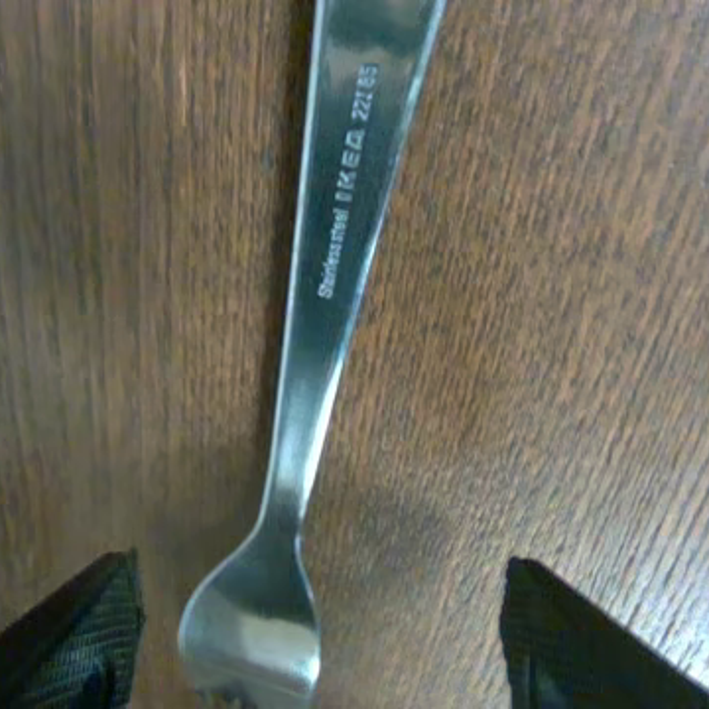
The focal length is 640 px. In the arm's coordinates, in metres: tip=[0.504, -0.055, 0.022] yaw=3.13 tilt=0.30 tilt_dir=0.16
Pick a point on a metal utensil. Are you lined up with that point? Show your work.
Metal utensil: pixel (249, 639)
Spot straight below the gripper: (351, 494)
Offset right in the picture ≈ -0.015 m
Offset up in the picture ≈ -0.025 m
Picture right, in the arm's axes = (cos(yaw), sin(yaw)) = (cos(3.13), sin(3.13)) = (-1.000, 0.012)
Picture up, in the arm's axes = (-sin(yaw), cos(yaw)) = (-0.012, -1.000)
Move = offset right × picture right + offset up × picture up = -0.015 × (-1.000, 0.012) + (-0.025) × (-0.012, -1.000) = (0.015, 0.025) m
New position = tip + move = (0.504, -0.055) + (0.015, 0.025) = (0.519, -0.030) m
Distance to move = √(0.015² + 0.025²) = 0.029 m
Lined up (within 0.02 m)? 0.029 ≥ 0.02, so no
